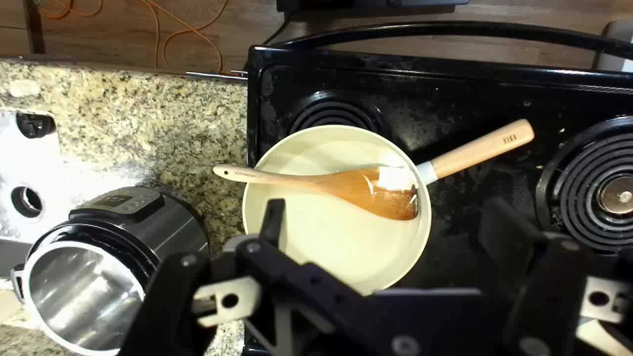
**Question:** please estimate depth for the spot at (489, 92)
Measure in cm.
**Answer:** 53 centimeters.

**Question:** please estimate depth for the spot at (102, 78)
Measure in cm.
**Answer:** 66 centimeters.

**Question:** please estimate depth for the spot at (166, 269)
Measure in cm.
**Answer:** 10 centimeters.

